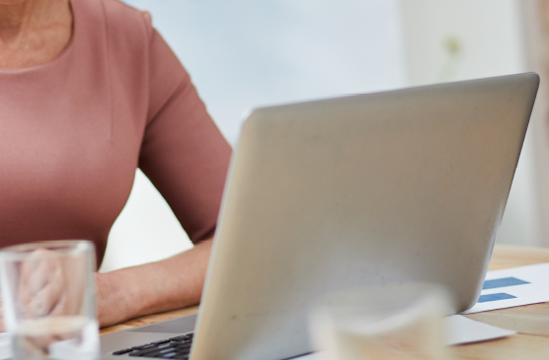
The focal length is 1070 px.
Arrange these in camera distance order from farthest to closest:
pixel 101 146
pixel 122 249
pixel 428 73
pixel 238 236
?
1. pixel 428 73
2. pixel 122 249
3. pixel 101 146
4. pixel 238 236

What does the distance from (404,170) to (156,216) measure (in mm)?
1493

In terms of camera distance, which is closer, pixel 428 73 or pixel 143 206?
pixel 143 206

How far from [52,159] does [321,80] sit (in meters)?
1.28

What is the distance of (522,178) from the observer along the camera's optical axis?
8.70 ft

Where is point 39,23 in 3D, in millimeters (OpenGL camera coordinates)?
(-318, 212, -1446)

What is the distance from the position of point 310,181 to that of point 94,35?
734 mm

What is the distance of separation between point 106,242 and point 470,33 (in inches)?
60.4

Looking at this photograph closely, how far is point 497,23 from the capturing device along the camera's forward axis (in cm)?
266

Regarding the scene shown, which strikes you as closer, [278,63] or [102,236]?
[102,236]

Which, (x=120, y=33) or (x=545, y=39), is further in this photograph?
(x=545, y=39)

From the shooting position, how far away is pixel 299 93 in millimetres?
2521

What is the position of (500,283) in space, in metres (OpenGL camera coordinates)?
(0.24, -0.11, -1.16)

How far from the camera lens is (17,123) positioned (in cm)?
135

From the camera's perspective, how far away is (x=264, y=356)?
0.89 m

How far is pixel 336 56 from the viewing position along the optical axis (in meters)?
2.56

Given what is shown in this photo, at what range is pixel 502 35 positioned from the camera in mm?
2648

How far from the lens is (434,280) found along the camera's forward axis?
0.97 metres

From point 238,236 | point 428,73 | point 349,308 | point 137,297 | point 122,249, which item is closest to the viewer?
point 349,308

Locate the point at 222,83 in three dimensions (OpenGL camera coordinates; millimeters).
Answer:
(-117, 218, -2404)

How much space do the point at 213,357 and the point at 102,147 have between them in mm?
584

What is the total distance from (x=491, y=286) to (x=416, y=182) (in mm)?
307

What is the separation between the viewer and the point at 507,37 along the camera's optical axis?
104 inches
